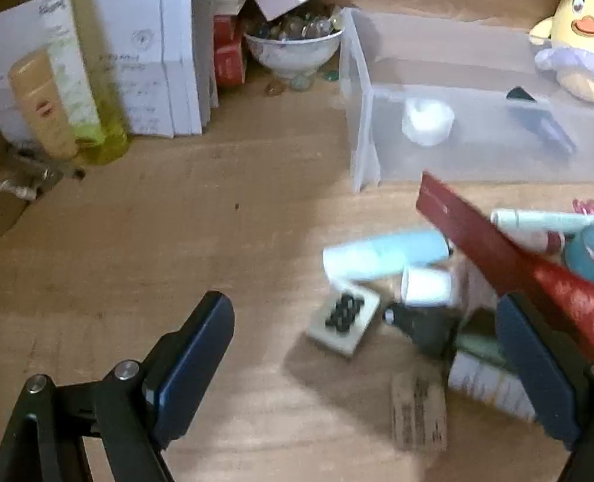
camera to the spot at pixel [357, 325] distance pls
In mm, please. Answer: 166 mm
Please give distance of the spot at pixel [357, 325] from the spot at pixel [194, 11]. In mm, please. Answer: 231 mm
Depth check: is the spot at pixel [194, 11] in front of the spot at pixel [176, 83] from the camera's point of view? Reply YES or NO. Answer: YES
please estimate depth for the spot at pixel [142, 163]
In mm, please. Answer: 271 mm
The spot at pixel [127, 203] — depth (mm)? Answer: 245 mm
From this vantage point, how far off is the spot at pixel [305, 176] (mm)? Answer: 254 mm
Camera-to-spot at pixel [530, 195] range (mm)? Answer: 232 mm
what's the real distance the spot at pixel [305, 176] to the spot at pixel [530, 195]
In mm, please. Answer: 173 mm
